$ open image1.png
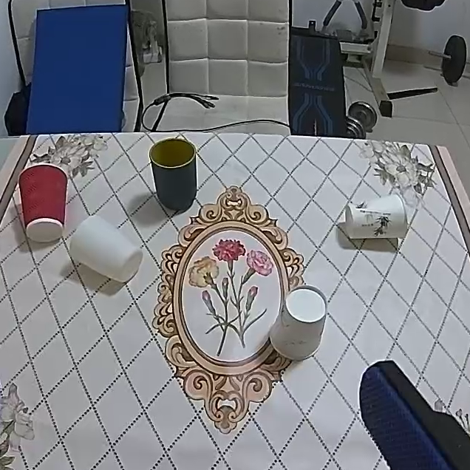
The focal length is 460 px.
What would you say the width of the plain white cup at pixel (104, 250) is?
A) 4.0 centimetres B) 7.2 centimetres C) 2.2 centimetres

B)

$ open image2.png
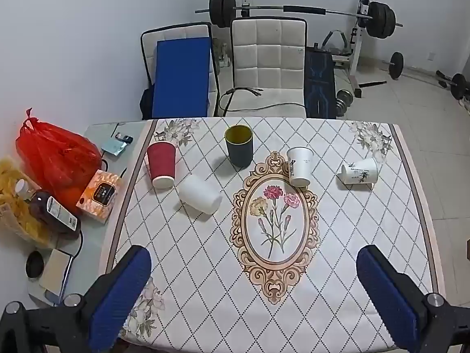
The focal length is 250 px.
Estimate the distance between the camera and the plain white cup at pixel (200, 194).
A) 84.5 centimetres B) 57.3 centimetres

B)

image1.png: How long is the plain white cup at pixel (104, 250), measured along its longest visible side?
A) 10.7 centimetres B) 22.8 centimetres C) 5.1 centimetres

A)

